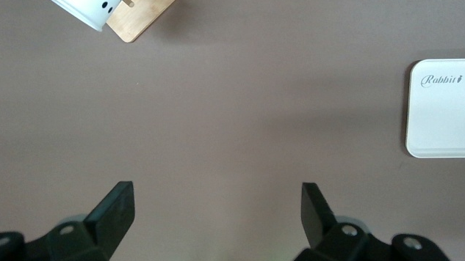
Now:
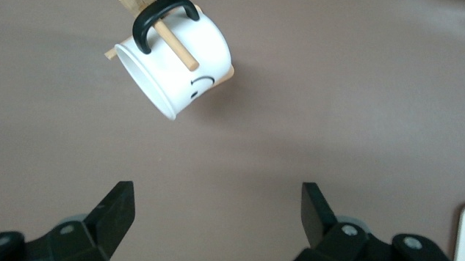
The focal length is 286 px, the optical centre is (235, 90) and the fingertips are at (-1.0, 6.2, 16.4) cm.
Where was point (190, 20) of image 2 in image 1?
out of view
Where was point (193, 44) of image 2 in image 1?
out of view
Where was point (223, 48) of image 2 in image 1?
out of view
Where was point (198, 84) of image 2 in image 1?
out of view
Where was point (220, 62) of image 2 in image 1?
out of view
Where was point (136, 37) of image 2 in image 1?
out of view
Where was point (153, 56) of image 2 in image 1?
out of view
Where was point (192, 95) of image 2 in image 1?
[102, 5]
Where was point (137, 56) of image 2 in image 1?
out of view
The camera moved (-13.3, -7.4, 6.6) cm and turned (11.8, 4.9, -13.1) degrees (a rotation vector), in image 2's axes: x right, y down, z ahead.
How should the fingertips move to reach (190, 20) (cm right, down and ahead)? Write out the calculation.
In image 1: out of view, so can't triangulate
Depth by eye ≈ 27.6 cm
Right of the camera = (x - centre x) * depth / focal length = (190 - 235) * 27.6 / 286 = -4.3 cm
Down from the camera = (y - centre y) * depth / focal length = (20 - 90) * 27.6 / 286 = -6.8 cm
From the fingertips = (right, down, depth) - fingertips = (-4.3, -6.8, 27.6) - (-1.0, 6.2, 16.4) = (-3.3, -13.0, 11.2) cm
Between the fingers? no
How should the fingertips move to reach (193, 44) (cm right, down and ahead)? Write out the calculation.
In image 1: out of view, so can't triangulate
Depth by eye ≈ 27.0 cm
Right of the camera = (x - centre x) * depth / focal length = (193 - 235) * 27.0 / 286 = -4.0 cm
Down from the camera = (y - centre y) * depth / focal length = (44 - 90) * 27.0 / 286 = -4.3 cm
From the fingertips = (right, down, depth) - fingertips = (-4.0, -4.3, 27.0) - (-1.0, 6.2, 16.4) = (-3.0, -10.5, 10.6) cm
Between the fingers? no
